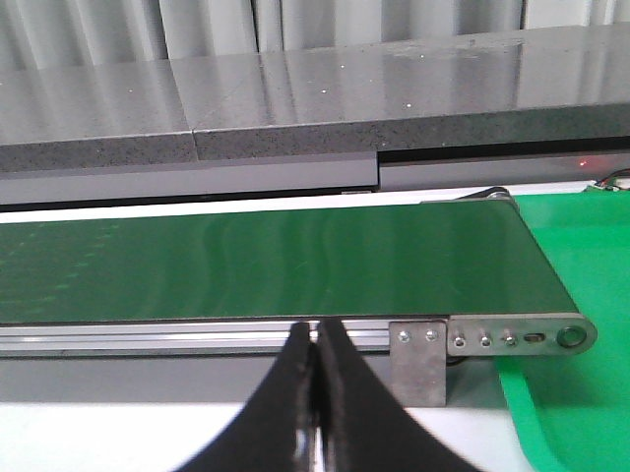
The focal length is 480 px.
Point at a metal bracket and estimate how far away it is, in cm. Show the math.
Location: (416, 341)
Edge pixels: (391, 363), (445, 363)
Apparent span = 445 − 391 = 54 px
Physical span ≈ 3.3 cm
Distance = focal length × physical span / apparent span = 480 × 3.3 / 54 = 29.3 cm
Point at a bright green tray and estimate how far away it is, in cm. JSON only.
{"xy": [569, 402], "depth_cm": 30.6}
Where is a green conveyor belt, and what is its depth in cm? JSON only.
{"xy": [451, 256], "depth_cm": 34.3}
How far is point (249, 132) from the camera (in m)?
0.577
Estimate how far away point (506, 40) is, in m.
0.956
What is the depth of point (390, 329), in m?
0.293
